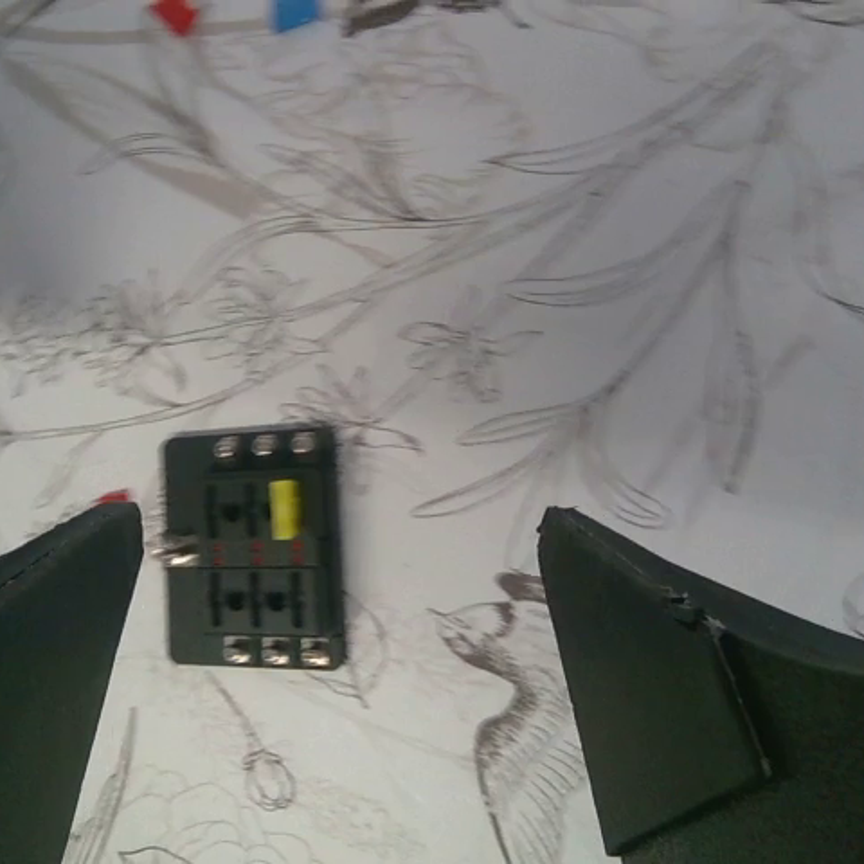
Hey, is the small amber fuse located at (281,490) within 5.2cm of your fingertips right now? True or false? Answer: False.
